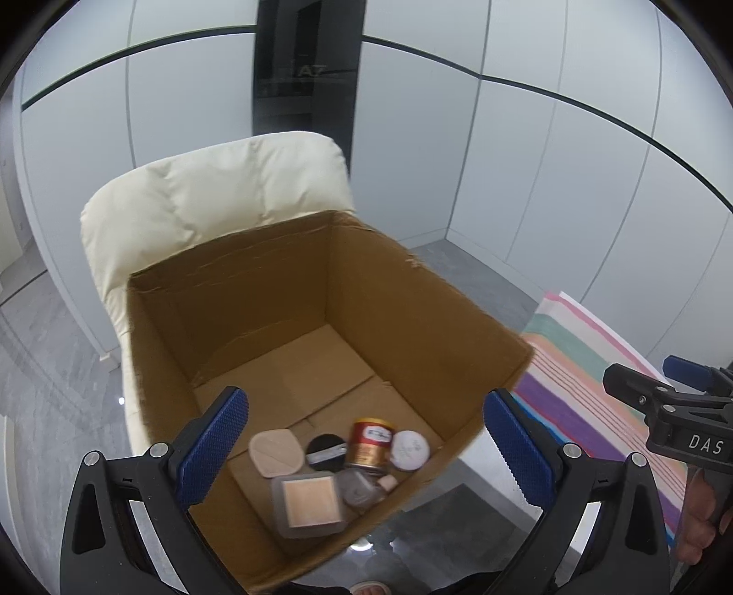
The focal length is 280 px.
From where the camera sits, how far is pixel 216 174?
15.77 inches

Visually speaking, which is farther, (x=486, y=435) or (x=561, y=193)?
(x=561, y=193)

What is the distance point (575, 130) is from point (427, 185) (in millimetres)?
822

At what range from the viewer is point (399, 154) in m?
1.086

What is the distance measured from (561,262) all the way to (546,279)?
135mm

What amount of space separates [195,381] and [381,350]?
28.9 centimetres

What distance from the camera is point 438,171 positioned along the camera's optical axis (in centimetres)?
128.3

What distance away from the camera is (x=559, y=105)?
77.3 centimetres

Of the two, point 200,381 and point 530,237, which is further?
point 530,237

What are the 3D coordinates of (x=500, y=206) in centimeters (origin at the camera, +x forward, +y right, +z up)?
(129.3, 72.0, 54.2)

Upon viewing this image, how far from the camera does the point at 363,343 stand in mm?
434

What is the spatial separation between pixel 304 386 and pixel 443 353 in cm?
21.3

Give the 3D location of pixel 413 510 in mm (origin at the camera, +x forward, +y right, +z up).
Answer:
(608, 131, -540)

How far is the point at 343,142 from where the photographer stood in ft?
2.958

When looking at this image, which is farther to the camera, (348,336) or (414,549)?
(414,549)

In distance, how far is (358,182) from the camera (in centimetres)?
106.5

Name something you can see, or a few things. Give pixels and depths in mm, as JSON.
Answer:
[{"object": "black round compact", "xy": [326, 452], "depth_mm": 318}, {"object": "cardboard box", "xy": [284, 330], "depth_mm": 443}, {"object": "white round container", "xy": [410, 450], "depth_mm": 332}, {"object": "small grey bottle", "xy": [362, 488], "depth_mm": 274}, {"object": "square grey compact", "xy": [308, 502], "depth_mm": 225}, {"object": "cream armchair", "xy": [206, 192], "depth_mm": 399}]

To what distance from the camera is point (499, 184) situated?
4.079ft
